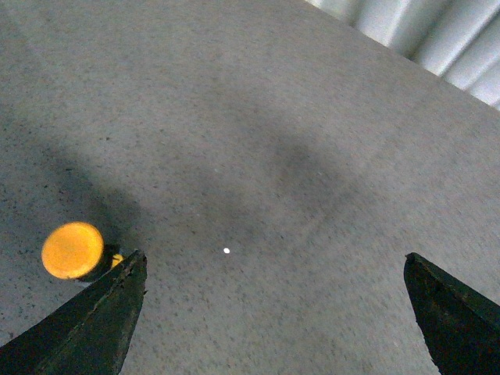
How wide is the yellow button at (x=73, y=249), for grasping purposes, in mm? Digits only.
39
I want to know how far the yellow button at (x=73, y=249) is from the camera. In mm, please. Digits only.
205
